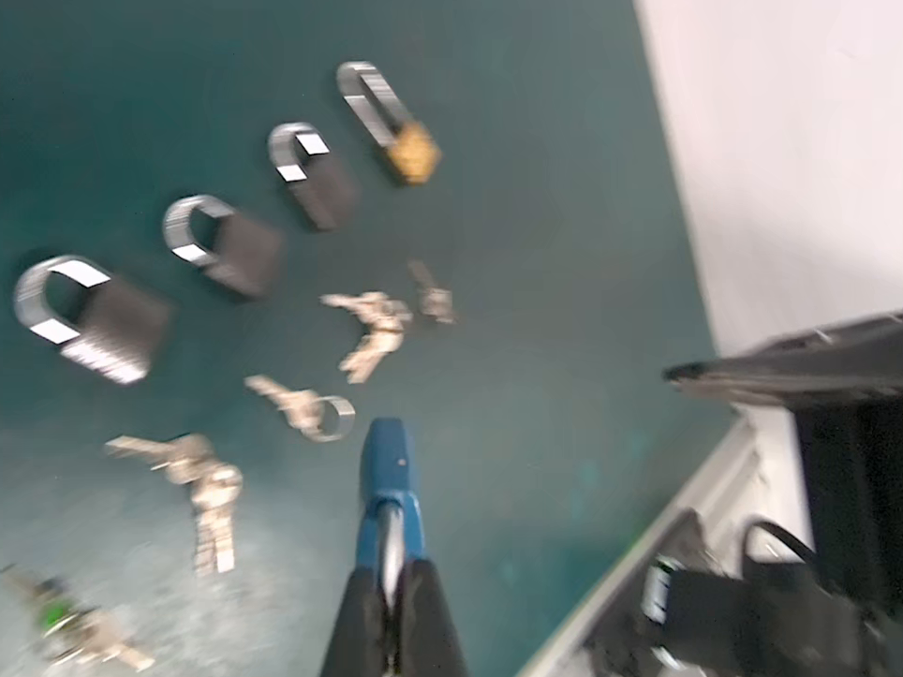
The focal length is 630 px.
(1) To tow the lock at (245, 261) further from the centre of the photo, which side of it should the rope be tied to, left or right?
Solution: Left.
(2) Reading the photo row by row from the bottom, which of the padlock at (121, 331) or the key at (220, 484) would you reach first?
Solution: The key.
